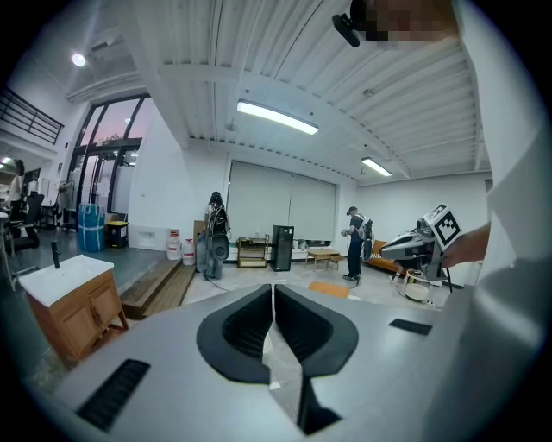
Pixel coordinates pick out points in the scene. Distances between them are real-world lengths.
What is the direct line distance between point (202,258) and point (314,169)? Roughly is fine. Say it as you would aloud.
Twelve feet
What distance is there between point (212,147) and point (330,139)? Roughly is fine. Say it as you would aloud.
Nine feet
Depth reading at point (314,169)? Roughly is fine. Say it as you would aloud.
Twelve feet
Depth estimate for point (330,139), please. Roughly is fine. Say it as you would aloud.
Seven feet
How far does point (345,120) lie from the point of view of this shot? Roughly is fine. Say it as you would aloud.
Five feet
